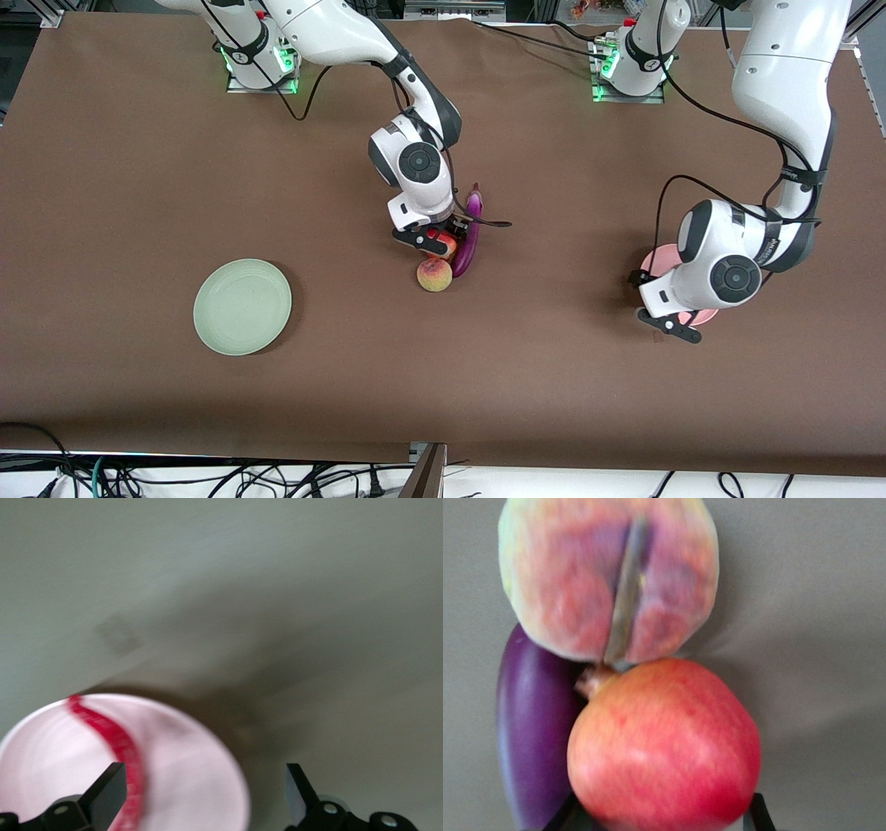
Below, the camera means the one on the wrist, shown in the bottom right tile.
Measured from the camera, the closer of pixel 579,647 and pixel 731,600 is pixel 579,647.
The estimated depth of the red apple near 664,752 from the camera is 11 cm.
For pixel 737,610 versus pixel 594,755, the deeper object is pixel 737,610.
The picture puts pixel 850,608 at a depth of 16 cm.
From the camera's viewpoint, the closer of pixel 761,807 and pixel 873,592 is pixel 761,807.
